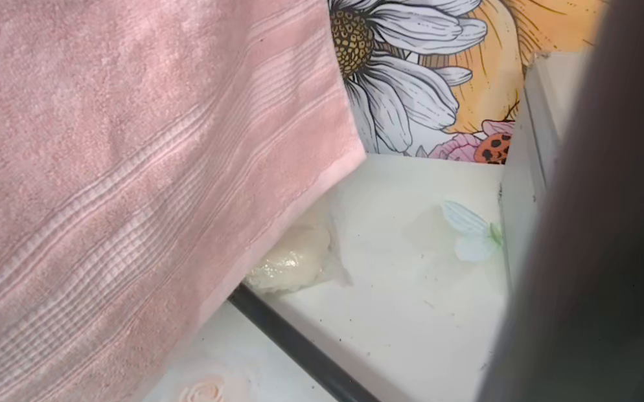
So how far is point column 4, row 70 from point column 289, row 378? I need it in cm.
~28 cm.
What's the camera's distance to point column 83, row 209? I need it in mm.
~195 mm.
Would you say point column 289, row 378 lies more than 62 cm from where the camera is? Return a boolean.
False
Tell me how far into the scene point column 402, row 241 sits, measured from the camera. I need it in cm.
~44 cm.
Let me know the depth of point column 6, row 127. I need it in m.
~0.16 m.
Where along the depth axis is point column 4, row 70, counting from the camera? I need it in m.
~0.16 m.
